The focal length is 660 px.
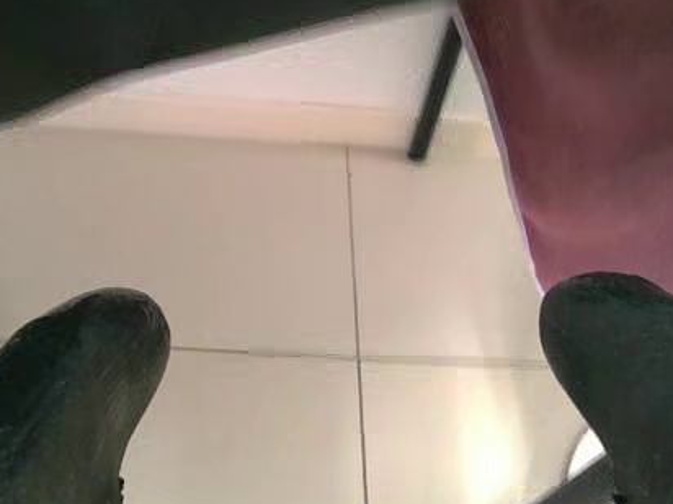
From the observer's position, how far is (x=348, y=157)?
111.6cm

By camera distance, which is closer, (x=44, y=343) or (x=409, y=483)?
(x=44, y=343)

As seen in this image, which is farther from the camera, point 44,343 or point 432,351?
point 432,351

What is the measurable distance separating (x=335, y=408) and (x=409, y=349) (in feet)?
0.411

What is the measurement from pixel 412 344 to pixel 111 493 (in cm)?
78.8

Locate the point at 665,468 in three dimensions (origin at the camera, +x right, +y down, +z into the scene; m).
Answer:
(0.035, 0.023, 0.072)

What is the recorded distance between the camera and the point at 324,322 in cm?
85.2

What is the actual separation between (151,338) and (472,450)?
748 millimetres

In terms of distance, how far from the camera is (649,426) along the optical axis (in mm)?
75

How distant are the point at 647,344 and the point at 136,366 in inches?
2.43

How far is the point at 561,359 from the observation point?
9.6cm

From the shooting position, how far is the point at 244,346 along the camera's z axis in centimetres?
81.5

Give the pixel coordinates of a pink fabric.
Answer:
[660, 105]

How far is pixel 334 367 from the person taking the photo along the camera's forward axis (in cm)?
81.6

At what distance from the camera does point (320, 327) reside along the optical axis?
2.775 feet

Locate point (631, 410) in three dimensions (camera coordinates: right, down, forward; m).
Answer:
(0.034, 0.018, 0.079)

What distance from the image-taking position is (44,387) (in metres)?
0.067

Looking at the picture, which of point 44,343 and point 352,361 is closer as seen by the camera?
point 44,343
